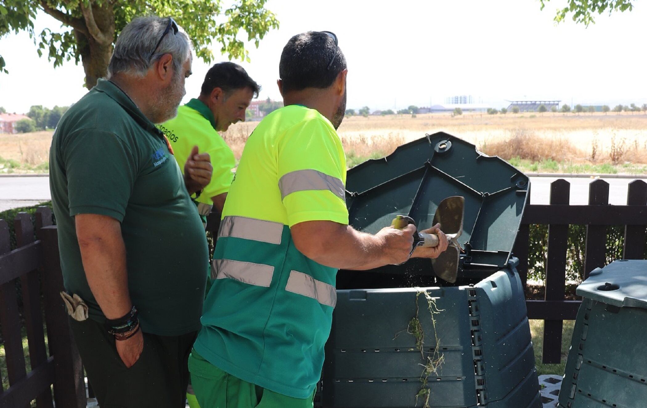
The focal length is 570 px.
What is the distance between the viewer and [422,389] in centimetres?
225

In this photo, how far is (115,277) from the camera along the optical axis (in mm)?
1851

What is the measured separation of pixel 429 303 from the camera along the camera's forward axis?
2.20m

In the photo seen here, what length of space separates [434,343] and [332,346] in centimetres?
40

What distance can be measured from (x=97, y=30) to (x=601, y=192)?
221 inches

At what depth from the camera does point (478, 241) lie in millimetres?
2844

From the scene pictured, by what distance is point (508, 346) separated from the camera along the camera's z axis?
2385 mm

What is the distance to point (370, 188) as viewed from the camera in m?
3.27

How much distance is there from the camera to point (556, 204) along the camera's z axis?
4184 millimetres

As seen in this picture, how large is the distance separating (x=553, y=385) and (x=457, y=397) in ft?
6.68

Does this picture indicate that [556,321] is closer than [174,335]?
No

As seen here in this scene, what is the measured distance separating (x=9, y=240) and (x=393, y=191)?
1974 millimetres

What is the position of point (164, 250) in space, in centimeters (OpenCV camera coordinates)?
(-58, 17, 208)

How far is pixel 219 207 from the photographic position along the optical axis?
2.91m

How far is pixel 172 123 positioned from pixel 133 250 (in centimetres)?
109

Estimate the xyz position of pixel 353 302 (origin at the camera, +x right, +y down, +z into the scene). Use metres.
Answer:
(0.12, 0.39, 2.26)

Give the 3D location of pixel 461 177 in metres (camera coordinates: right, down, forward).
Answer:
(0.75, -0.15, 3.12)

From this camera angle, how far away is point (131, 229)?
78.5 inches

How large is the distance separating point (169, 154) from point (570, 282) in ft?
16.0

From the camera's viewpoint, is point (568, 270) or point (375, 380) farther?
point (568, 270)

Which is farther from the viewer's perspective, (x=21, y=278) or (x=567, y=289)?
(x=567, y=289)

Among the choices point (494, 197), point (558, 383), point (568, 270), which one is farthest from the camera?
point (568, 270)

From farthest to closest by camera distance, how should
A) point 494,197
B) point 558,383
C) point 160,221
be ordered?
point 558,383 > point 494,197 > point 160,221
